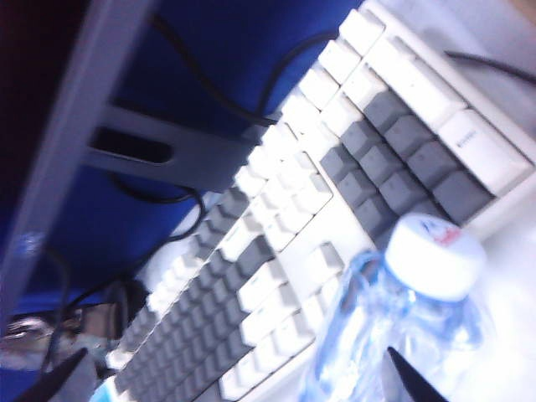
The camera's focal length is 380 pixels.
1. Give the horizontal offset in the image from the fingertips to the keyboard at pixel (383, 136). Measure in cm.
right: 6.5
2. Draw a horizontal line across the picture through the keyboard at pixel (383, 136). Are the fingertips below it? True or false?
True.
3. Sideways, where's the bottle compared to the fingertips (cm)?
right: 5.9
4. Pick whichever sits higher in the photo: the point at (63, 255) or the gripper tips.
The point at (63, 255).
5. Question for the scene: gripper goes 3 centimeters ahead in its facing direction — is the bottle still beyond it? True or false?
True.
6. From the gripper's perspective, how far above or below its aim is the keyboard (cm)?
up: 0.5
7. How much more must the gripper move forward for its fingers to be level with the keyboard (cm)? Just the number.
12.8
